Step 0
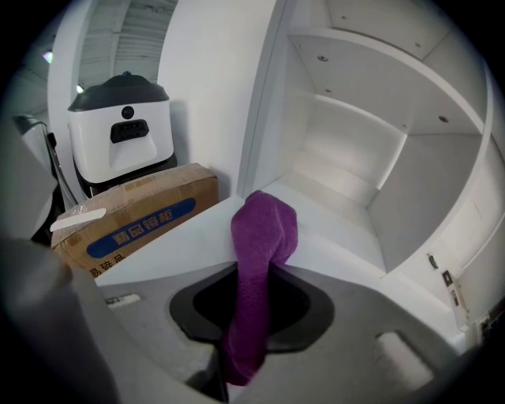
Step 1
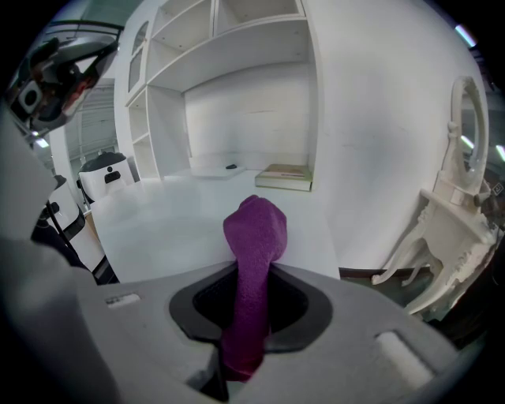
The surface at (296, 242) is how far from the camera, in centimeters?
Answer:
15.1
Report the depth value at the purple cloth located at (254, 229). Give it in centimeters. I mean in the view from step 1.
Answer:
10.1
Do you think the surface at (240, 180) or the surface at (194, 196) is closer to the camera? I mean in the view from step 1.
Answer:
surface at (194, 196)
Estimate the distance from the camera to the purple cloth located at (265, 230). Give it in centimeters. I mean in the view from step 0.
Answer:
10.5
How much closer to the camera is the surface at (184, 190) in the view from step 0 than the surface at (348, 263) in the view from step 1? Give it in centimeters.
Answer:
28.9
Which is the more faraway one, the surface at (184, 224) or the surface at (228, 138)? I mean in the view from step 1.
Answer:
surface at (228, 138)
